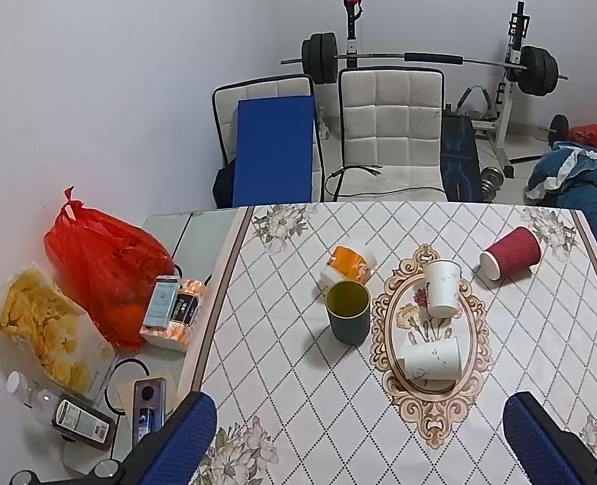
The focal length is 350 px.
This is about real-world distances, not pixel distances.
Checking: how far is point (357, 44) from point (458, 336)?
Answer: about 1.893 metres
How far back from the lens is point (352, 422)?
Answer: about 0.493 metres
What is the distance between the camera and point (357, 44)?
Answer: about 1.865 metres
